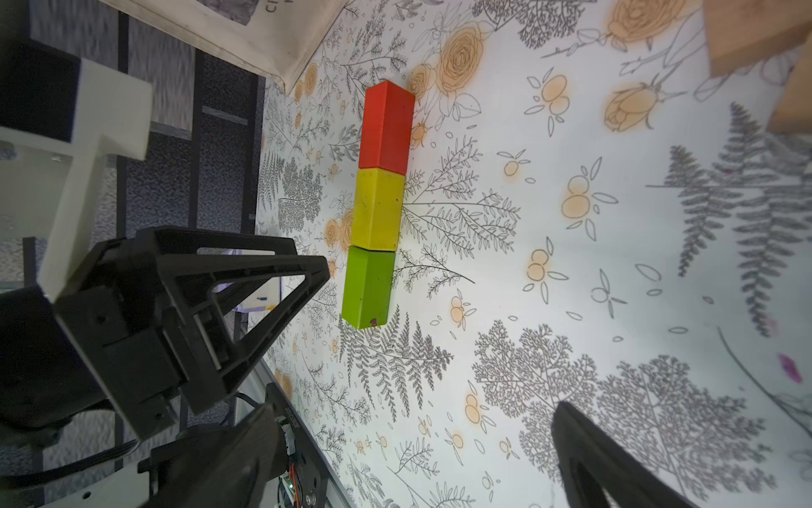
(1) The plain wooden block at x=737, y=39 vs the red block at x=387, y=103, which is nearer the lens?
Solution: plain wooden block
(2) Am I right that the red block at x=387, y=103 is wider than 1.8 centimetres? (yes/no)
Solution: Yes.
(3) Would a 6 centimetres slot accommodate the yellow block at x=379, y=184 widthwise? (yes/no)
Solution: Yes.
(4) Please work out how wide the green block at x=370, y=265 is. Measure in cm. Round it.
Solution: 4
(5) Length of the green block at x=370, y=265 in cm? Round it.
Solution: 6
